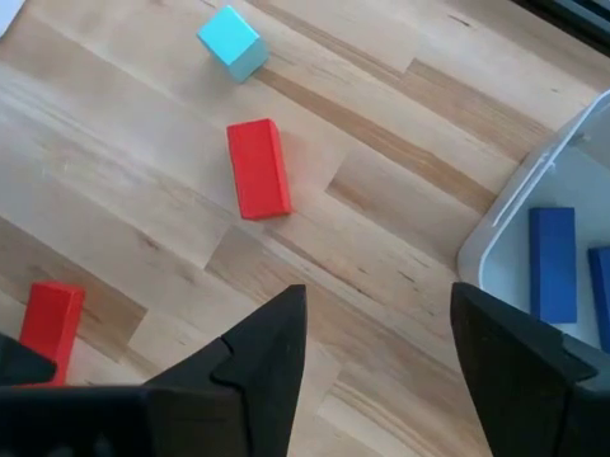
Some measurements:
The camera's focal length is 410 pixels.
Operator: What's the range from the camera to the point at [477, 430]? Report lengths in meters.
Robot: It's about 0.272m away.
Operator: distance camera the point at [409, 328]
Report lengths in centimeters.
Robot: 28.0cm.
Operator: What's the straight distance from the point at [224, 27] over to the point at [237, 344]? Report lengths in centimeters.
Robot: Close to 25.2cm.
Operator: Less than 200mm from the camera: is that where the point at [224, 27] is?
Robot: no
